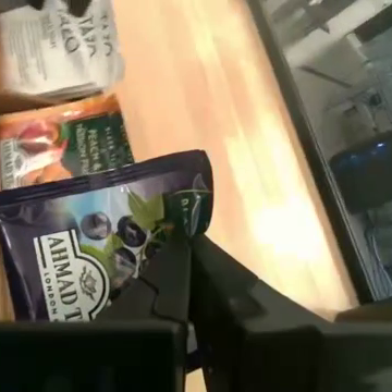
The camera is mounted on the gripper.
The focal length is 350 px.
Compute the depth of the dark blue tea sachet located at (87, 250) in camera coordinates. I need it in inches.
~4.0 inches
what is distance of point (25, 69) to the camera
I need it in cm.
~21.3 centimeters
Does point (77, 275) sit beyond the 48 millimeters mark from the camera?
yes
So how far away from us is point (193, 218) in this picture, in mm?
~110 millimeters
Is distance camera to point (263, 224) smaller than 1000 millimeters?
yes
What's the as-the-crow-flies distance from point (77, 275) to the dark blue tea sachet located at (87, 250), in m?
~0.008 meters
